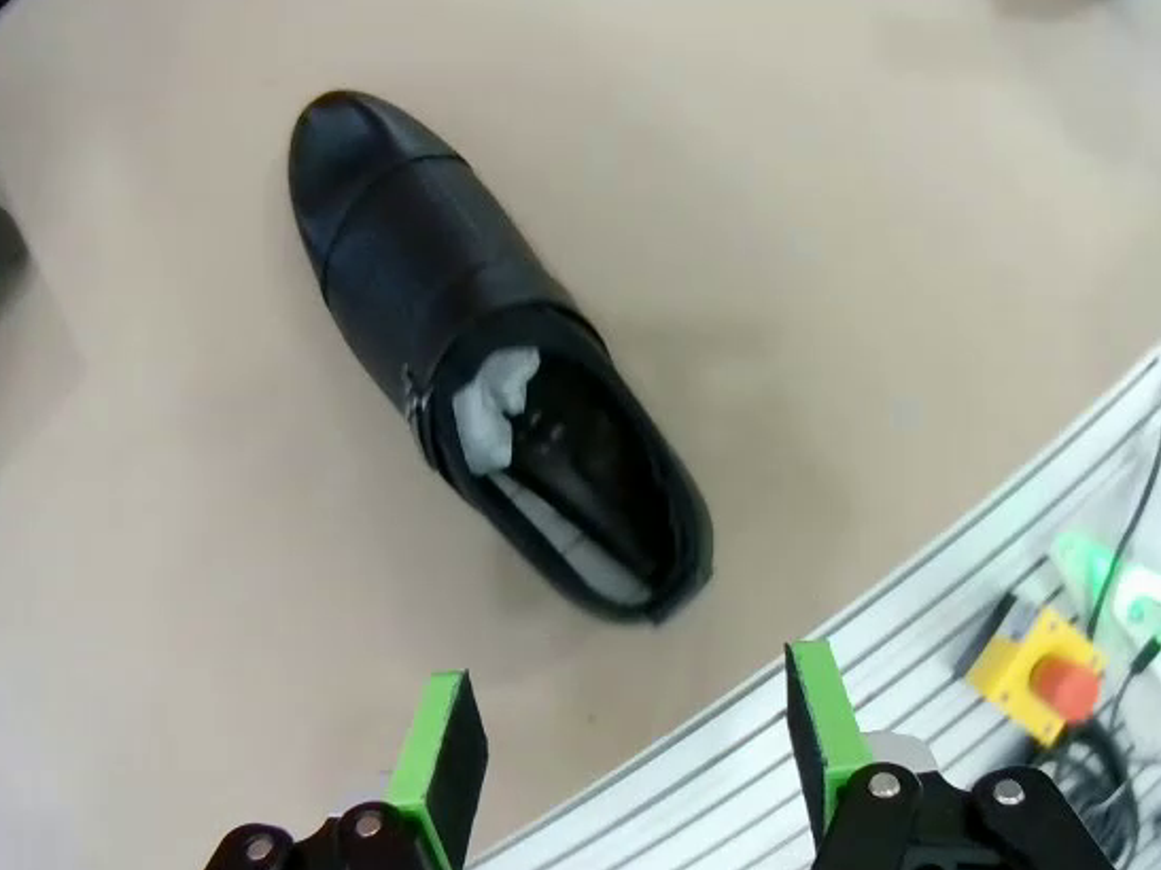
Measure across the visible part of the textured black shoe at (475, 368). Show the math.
Real size ≈ 7.3 cm
Edges: (405, 416), (572, 303)
Size in pixels = √((572 − 405)² + (416 − 303)²) = 202 px
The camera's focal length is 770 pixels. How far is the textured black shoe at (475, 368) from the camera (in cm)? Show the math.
Depth = focal length × real size / size in pixels = 770 × 7.3 / 202 = 27.8 cm
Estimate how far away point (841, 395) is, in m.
0.356
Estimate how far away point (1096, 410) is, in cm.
50.1
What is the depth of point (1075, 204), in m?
0.355
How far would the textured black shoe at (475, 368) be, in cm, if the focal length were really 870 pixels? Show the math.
Depth = focal length × real size / size in pixels = 870 × 7.3 / 202 = 31.4 cm
